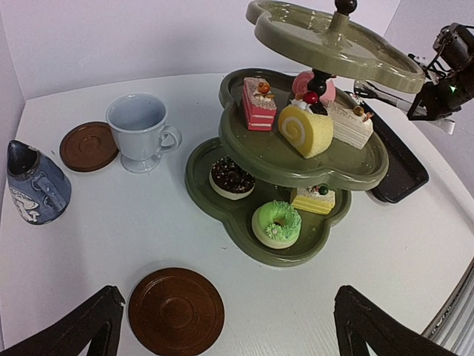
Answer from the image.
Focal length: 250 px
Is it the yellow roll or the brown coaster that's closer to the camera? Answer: yellow roll
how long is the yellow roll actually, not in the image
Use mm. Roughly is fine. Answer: 62
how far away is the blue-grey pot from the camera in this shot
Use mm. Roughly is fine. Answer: 246
